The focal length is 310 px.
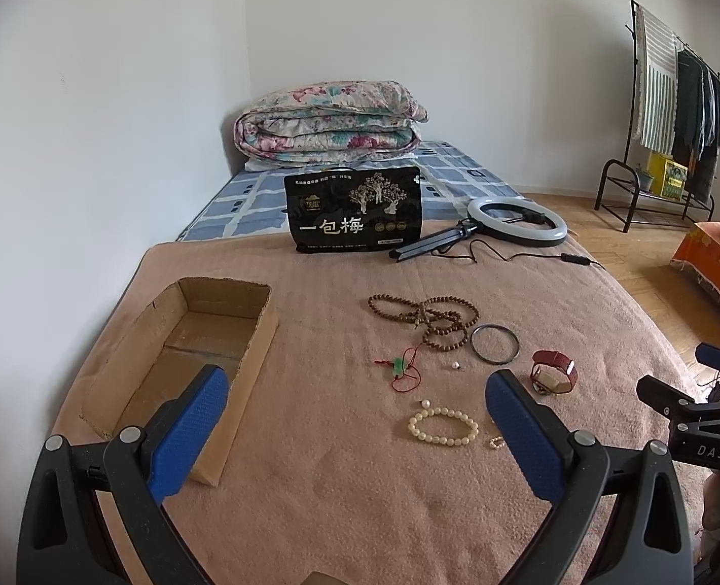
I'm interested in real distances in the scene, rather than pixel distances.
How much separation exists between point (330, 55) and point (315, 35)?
0.447 feet

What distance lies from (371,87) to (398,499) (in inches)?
47.36

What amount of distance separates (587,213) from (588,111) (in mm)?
713

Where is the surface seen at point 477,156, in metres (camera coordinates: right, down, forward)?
(0.689, -0.784, 1.611)

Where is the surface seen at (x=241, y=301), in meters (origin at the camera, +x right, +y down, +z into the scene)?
(-0.166, 0.013, 0.417)

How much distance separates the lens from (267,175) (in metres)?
1.07

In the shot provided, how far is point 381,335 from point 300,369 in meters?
0.11

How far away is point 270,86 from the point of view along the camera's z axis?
1299 mm

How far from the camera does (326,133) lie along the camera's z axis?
1074 mm

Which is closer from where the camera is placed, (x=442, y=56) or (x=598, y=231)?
(x=442, y=56)

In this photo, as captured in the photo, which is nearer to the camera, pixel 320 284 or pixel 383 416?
pixel 383 416

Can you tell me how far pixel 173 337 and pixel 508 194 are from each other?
952 millimetres

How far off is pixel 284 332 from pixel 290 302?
6.3 centimetres

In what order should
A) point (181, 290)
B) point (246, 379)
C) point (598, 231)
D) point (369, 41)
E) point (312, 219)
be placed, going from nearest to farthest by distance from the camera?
point (246, 379)
point (181, 290)
point (312, 219)
point (369, 41)
point (598, 231)

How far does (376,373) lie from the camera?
357 millimetres

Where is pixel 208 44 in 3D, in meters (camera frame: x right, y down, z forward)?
(-0.531, -0.866, 0.741)

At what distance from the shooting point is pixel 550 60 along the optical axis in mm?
1214

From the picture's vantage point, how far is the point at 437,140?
1.55 m

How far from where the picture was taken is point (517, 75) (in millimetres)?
1299

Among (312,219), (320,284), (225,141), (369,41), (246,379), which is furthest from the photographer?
(369,41)

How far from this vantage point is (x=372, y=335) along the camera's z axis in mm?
408

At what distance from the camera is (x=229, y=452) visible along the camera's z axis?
0.27m
